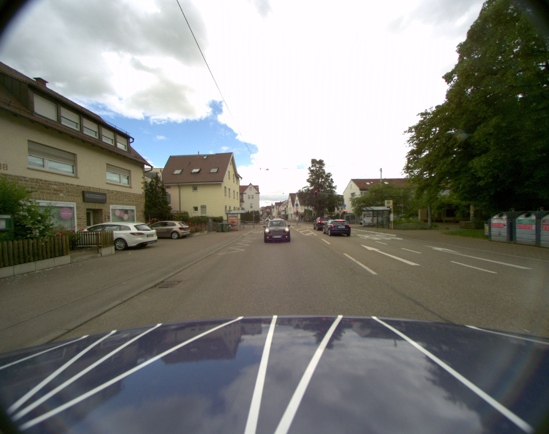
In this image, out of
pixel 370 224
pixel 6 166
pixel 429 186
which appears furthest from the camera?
pixel 370 224

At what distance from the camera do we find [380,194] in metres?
26.5

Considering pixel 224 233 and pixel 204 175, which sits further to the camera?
pixel 204 175

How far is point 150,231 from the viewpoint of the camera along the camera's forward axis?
11.1 meters

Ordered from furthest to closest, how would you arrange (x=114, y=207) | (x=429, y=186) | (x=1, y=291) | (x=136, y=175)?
(x=429, y=186), (x=136, y=175), (x=114, y=207), (x=1, y=291)

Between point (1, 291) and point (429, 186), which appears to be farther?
point (429, 186)

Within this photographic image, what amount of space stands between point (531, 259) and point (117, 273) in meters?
15.5

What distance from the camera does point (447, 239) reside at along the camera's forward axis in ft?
44.4

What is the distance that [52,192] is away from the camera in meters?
10.8

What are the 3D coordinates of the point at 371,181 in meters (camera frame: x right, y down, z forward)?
(28.89, -11.34, 58.12)

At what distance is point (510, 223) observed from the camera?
32.9 ft

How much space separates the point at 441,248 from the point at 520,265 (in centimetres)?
406

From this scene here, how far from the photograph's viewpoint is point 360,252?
9584 millimetres

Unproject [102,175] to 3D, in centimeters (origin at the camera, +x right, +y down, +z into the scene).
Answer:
(-1255, -312, 1400)

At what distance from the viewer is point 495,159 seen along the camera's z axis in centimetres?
1102

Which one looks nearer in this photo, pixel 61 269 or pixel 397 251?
pixel 61 269

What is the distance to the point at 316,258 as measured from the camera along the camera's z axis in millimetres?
8427

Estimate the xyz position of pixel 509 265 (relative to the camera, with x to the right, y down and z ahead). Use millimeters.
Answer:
(8505, 1675, 7024)

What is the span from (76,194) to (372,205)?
34.3 metres

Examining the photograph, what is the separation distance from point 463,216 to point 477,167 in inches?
1113

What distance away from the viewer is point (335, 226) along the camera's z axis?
623 inches

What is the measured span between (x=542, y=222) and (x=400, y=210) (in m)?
20.4

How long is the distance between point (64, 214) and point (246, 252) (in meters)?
11.3
